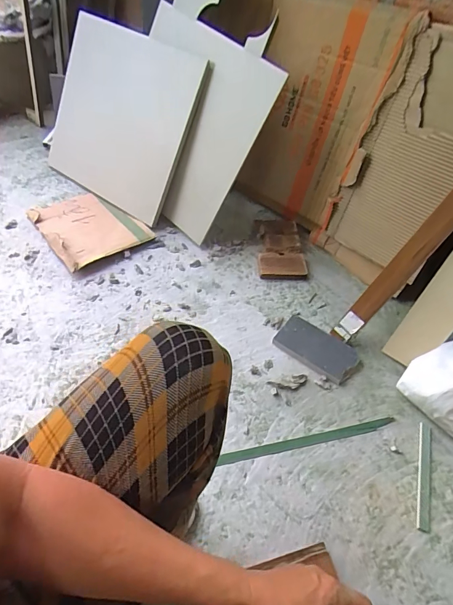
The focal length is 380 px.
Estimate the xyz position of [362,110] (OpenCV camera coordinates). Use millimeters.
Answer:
(295, -415, 823)

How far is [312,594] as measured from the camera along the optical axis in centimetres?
33.9

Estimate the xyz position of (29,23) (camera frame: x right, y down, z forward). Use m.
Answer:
(-0.509, -0.720, 0.981)

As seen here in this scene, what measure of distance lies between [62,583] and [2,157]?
1.163 meters

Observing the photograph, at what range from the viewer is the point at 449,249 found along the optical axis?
0.704 metres

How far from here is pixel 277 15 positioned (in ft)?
2.515

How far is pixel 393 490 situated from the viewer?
67.5 centimetres

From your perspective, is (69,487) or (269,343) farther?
(269,343)

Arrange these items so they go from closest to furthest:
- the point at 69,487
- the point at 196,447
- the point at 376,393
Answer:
the point at 69,487 < the point at 196,447 < the point at 376,393

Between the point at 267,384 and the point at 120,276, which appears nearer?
the point at 267,384

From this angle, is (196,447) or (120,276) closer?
(196,447)

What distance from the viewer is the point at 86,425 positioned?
346 mm

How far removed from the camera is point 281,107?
3.048 ft

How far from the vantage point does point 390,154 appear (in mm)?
820

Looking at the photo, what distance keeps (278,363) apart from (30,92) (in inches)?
45.70

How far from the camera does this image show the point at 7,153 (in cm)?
111.3

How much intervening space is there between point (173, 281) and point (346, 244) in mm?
453

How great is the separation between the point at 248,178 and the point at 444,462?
0.892 metres

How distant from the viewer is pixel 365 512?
2.131ft

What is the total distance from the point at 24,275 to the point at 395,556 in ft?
3.046

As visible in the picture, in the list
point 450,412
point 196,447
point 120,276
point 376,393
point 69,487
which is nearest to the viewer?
point 69,487

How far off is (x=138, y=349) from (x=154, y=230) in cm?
69.8

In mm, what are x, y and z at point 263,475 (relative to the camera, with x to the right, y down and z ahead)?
(65, 307, 674)
